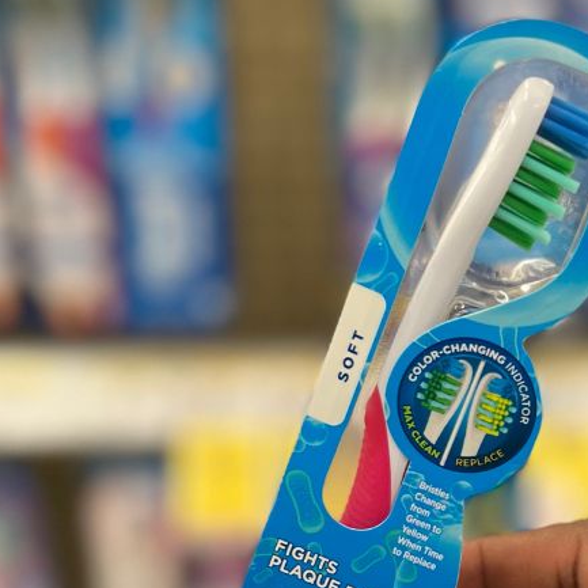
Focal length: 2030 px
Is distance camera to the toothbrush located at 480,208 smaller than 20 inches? yes
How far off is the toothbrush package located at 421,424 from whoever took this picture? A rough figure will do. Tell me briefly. Approximately 16 inches.
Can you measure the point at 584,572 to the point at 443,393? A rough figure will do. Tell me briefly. My estimate is 3 inches.
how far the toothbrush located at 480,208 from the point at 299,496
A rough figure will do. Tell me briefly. Around 3 inches.
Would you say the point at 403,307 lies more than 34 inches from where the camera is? no
